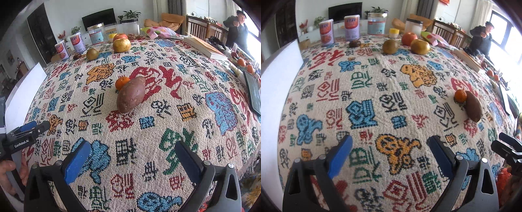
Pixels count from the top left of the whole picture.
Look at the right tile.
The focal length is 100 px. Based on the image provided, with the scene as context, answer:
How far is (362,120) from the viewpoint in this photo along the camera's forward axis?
0.466 ft

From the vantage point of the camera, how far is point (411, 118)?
152 mm

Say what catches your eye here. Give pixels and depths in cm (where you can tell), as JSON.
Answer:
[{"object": "white jar", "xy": [414, 27], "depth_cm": 34.9}, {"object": "green-brown round fruit", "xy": [390, 46], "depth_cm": 24.7}, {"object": "clear jar", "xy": [377, 24]}, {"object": "red apple", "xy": [409, 38], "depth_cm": 31.4}, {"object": "white board", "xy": [275, 78]}, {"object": "yellow pear-like fruit", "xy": [420, 47], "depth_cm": 27.3}]

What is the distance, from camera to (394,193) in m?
0.09

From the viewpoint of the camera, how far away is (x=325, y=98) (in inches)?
6.16

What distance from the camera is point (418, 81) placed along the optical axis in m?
0.21

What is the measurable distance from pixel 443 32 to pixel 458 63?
75.41 inches

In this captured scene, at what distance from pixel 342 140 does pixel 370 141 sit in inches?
1.70

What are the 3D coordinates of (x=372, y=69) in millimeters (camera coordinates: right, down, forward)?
(-39, -89, 218)

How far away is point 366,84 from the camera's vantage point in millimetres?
186

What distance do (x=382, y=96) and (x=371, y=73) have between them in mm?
70

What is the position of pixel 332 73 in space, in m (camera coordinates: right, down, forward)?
(-0.135, -0.080, 0.198)

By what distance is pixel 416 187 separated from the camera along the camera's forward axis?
0.10 meters

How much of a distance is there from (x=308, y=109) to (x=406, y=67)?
0.24 m

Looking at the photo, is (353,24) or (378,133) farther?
(353,24)

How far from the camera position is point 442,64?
29.2 centimetres

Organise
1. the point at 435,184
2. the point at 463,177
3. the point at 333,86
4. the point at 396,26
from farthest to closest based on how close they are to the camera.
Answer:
the point at 396,26, the point at 333,86, the point at 435,184, the point at 463,177

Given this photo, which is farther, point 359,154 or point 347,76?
point 347,76
